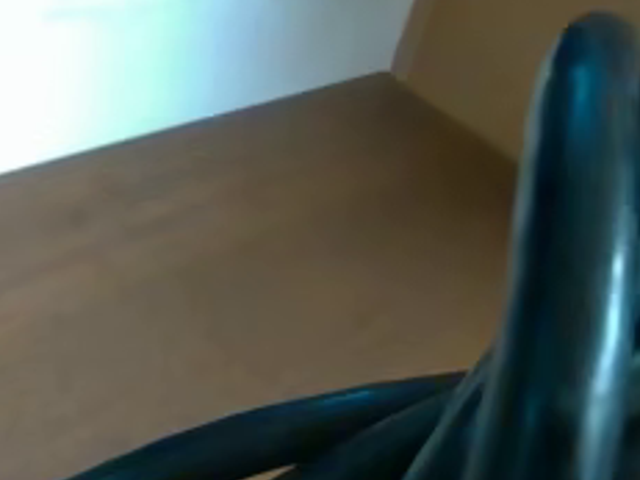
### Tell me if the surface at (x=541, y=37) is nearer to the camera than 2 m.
Yep

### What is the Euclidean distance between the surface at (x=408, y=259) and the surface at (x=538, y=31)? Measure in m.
I get 0.317 m.

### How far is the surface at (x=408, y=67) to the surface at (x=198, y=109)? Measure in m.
Approximately 0.306 m.

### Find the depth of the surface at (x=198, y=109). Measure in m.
That's 0.849 m.

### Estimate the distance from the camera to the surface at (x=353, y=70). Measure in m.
Looks like 0.998 m.

